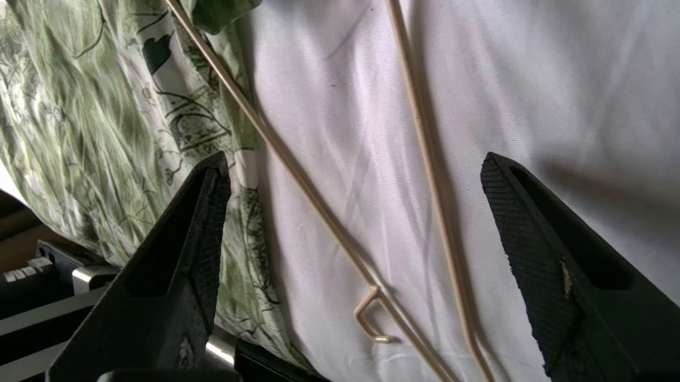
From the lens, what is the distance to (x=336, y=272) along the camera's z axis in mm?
213

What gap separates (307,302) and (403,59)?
14.7 cm

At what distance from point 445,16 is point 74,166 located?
1.231ft

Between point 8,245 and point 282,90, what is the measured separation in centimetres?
147.2

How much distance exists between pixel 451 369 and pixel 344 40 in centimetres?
14.7

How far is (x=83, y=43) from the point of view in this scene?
27.6cm

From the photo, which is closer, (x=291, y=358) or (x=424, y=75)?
(x=424, y=75)

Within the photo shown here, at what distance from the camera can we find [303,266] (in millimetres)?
227

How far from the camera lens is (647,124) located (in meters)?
0.11

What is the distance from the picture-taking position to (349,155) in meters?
0.18

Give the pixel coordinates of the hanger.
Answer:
[426, 140]

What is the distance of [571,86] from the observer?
11.6 centimetres

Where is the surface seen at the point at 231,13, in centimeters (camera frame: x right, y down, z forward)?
(-4.4, -7.2, 16.8)

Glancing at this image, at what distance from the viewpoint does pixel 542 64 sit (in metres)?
0.12

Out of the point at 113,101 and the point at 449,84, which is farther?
the point at 113,101

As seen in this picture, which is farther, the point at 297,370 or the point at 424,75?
the point at 297,370

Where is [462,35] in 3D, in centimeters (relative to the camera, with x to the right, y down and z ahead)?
(3.8, -4.9, 13.2)

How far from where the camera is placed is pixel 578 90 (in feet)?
0.38
